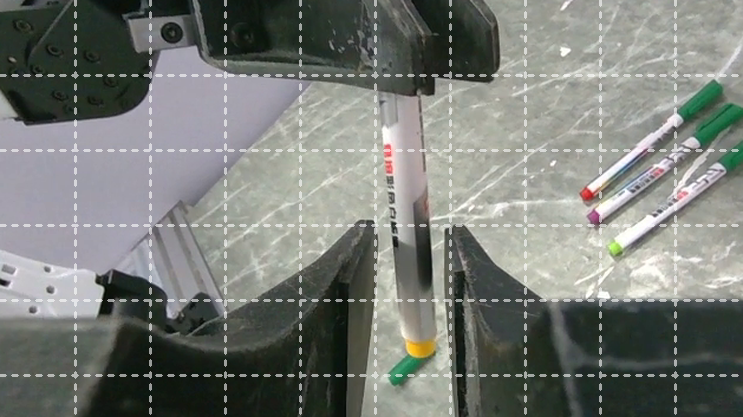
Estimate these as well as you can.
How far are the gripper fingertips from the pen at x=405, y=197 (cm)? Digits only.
2.5
